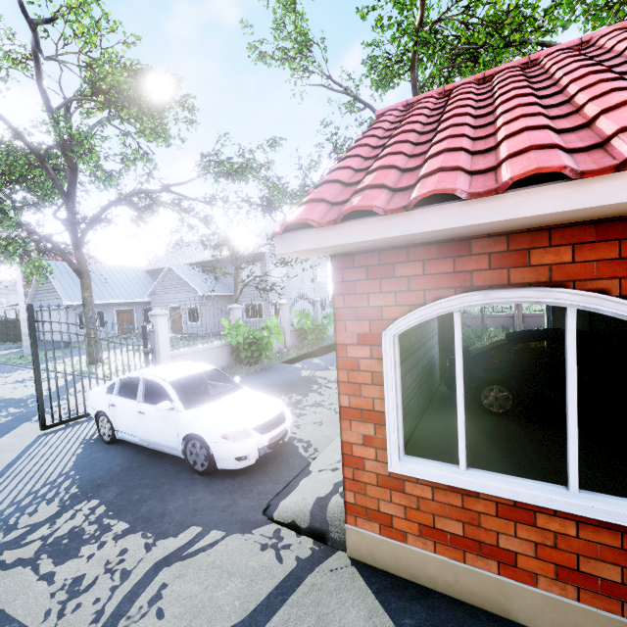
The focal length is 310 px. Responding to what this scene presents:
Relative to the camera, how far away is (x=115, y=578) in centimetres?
317

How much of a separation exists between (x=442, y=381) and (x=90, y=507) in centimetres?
746

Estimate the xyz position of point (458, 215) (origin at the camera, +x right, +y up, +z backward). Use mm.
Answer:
(956, 651, -2074)

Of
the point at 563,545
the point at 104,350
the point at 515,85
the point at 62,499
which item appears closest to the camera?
the point at 563,545

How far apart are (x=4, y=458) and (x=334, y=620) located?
691 centimetres

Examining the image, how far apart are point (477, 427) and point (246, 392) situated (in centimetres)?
417

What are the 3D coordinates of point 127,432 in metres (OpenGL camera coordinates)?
(-3.53, -2.26, -5.96)

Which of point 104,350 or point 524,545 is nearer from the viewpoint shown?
point 524,545

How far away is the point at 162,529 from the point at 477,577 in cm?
347

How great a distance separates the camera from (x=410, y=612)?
8.73ft

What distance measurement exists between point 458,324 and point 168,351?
9.17 m

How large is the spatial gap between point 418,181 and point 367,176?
59cm

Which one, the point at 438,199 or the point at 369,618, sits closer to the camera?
the point at 438,199

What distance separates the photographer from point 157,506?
14.0 feet

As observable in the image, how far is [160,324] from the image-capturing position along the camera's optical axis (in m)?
9.48

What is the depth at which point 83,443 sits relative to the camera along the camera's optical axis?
254 inches

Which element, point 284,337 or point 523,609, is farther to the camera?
point 284,337

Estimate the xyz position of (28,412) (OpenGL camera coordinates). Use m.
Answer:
(-7.85, -2.74, -8.65)

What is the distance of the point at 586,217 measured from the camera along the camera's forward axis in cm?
205

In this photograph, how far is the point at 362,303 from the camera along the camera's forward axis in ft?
9.78

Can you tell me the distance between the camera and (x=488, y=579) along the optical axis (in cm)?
261

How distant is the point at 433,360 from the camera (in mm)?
7219

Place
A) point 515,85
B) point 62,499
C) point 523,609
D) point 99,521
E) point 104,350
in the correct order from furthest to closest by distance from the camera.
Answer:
point 104,350 → point 62,499 → point 99,521 → point 515,85 → point 523,609
